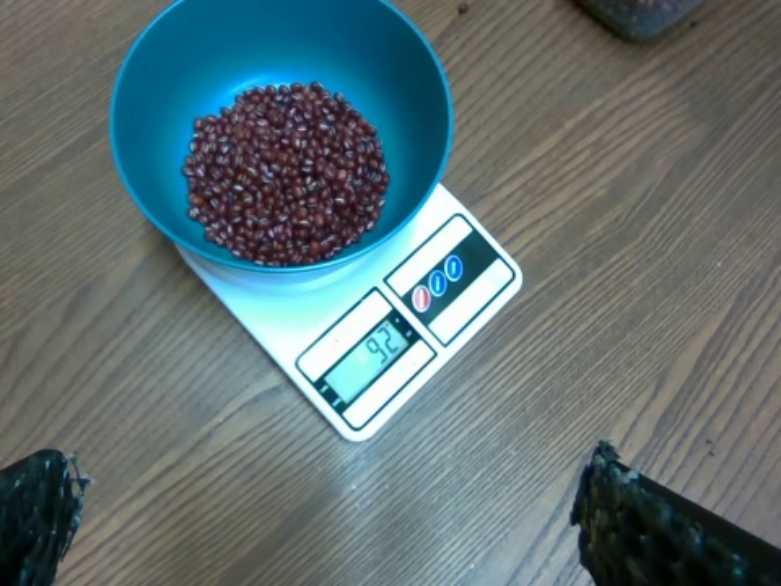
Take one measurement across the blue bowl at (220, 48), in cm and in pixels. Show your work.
True size ≈ 16.3 cm
Edges: (111, 135), (451, 135)
Size in the image = 451 - 111 = 340 px
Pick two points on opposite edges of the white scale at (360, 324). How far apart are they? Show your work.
True size ≈ 14.9 cm
Edges: (268, 351), (444, 188)
Size in the image = sqrt((444 - 268)^2 + (351 - 188)^2) = 240 px
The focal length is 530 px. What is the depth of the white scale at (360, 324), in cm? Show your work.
Depth = focal length * true size / size in the image = 530 * 14.9 / 240 = 32.9 cm
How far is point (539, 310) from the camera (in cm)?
34.1
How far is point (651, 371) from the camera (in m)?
0.334
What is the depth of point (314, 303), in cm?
31.1
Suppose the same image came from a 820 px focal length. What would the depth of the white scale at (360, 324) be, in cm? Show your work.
Depth = focal length * true size / size in the image = 820 * 14.9 / 240 = 50.9 cm
